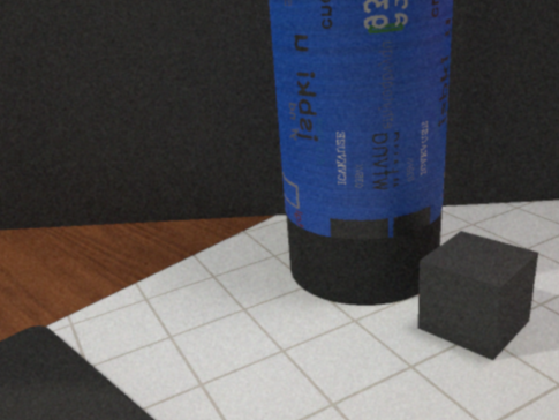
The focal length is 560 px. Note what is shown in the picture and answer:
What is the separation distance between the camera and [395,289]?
29.5 centimetres

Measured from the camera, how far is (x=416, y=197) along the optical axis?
27.8 cm

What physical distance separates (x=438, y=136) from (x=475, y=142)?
4.72 inches

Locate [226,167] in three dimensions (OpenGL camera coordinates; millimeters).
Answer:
(-38, 30, -397)

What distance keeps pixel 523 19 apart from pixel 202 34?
201mm

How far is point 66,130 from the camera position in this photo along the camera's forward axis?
39.0 centimetres

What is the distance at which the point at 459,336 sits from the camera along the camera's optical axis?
26.0 centimetres

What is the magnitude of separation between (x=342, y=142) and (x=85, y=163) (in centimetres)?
21.8

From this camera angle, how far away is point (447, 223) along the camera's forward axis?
0.379m

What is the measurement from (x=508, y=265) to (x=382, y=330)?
6.7 centimetres

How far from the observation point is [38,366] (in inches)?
10.14

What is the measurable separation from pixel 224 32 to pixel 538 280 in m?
0.239

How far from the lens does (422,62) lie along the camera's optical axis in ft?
0.826

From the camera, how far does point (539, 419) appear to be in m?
0.219

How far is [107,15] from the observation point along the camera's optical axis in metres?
0.357

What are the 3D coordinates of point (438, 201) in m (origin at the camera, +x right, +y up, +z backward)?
(0.083, 0.005, -0.294)

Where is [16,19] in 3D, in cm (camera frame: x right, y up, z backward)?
(-17.1, 12.4, -35.9)
